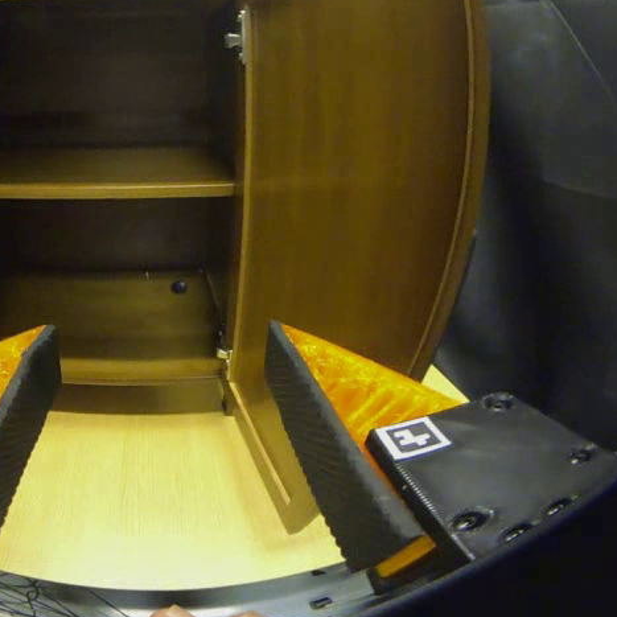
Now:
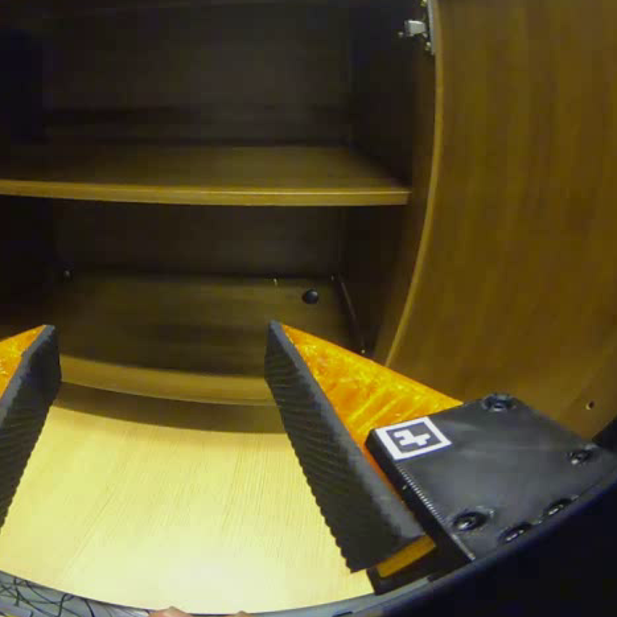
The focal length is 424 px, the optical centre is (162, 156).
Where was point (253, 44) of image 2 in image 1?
[117, 53]
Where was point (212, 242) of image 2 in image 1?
[85, 239]
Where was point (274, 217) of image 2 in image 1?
[141, 213]
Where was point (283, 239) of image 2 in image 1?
[152, 234]
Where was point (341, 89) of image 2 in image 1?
[200, 93]
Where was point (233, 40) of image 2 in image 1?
[99, 49]
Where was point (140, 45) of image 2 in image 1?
[14, 55]
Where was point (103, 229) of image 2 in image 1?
out of view
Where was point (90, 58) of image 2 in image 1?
out of view
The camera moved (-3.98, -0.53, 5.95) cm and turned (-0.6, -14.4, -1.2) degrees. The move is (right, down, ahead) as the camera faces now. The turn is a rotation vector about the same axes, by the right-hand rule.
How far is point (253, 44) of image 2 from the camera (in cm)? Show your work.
In image 1: (117, 53)
Lens distortion: too large to triangulate
Estimated depth ≈ 66.6 cm
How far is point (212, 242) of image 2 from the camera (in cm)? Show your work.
In image 1: (85, 239)
Lens distortion: too large to triangulate
Estimated depth ≈ 77.7 cm
